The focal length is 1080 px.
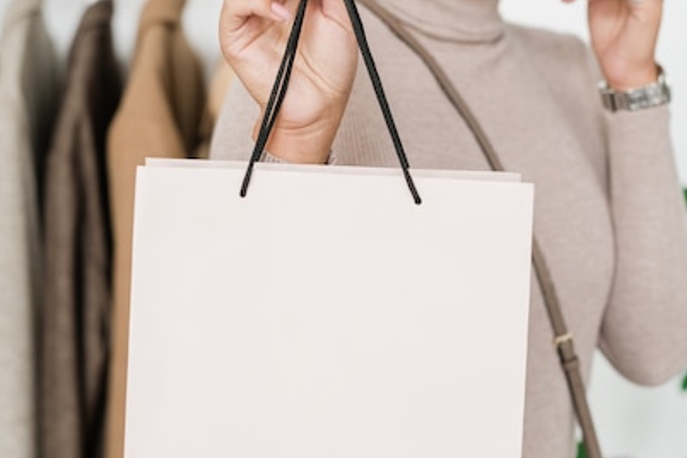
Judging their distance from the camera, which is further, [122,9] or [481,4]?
[122,9]

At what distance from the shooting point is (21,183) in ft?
3.45

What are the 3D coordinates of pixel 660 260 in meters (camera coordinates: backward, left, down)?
(-0.89, -0.25, 0.03)

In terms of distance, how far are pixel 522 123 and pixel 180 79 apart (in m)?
0.46

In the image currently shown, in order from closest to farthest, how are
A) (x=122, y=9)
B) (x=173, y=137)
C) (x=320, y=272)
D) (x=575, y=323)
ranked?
(x=320, y=272)
(x=575, y=323)
(x=173, y=137)
(x=122, y=9)

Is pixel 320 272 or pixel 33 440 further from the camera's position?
pixel 33 440

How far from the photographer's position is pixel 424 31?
33.2 inches

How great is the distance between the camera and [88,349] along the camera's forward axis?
105 cm

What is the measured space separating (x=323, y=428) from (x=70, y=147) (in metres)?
0.62

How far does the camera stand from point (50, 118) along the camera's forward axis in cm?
121

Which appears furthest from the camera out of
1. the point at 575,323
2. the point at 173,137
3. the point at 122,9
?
the point at 122,9

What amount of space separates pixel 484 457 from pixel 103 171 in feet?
2.20

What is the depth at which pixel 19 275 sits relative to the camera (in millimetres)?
1046

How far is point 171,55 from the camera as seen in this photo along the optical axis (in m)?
1.16

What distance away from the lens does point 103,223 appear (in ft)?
3.50

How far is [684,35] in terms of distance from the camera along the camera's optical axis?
59.9 inches

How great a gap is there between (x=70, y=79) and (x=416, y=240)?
67 centimetres

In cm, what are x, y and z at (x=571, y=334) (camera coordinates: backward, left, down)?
(-83, -17, 8)

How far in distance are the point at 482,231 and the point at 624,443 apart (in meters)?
1.23

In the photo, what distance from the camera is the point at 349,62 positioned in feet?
1.80

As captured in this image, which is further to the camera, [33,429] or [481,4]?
[33,429]

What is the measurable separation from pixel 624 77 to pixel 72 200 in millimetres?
530

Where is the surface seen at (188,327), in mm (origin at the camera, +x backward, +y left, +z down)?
(-504, 72, 46)
